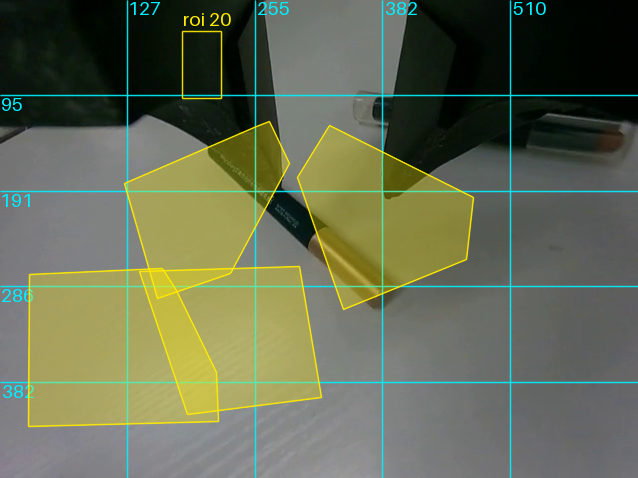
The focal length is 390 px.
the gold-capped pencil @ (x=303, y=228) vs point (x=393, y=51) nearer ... the gold-capped pencil @ (x=303, y=228)
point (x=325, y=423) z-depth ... 14 cm
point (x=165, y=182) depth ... 23 cm
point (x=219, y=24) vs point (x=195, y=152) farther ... point (x=195, y=152)
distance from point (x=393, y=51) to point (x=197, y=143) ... 13 cm
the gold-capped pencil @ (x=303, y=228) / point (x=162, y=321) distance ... 8 cm
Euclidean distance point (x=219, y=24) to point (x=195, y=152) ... 18 cm
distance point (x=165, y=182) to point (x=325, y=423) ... 16 cm
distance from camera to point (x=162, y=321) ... 18 cm
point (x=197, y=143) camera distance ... 24 cm
